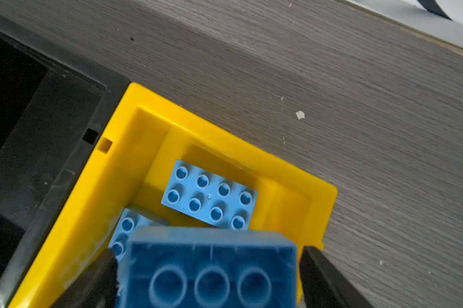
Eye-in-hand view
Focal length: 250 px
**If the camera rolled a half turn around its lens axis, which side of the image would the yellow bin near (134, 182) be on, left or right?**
Right.

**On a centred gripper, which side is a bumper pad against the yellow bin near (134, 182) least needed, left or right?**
Right.

